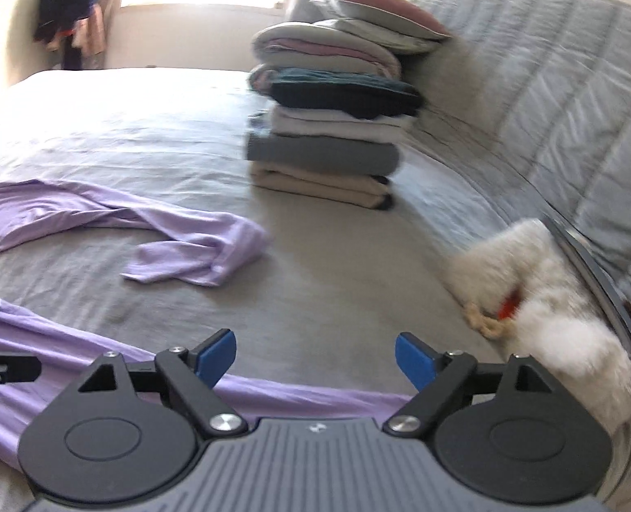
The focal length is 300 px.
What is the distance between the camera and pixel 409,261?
About 33.2 cm from the camera.

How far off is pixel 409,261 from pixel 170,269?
Looks like 24.7 cm.

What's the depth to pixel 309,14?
I'd say 175.2 cm.

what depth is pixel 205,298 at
22.8 cm.

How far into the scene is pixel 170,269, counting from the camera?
It's 23.2 cm away.

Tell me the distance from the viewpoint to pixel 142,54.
It's roughly 179.0 cm from the lens.

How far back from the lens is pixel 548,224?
I'd estimate 27.5 cm.

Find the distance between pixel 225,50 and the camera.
Close to 194.9 cm.

